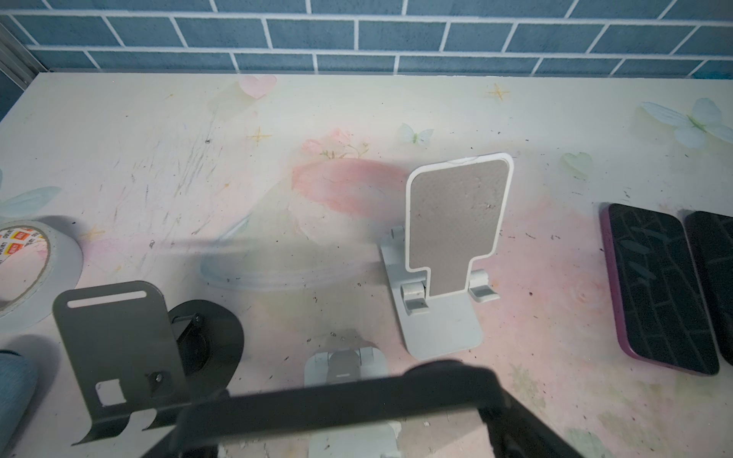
[request] Which way should I push the tape roll at (59, 260) to get it farther from the phone at (650, 263): left or right, from the camera's view?
[reply] Left.
[request] In a horizontally flipped copy of this photo, which side would the tape roll at (59, 260) be on compared with the phone at (650, 263), left or right?
[reply] Right.
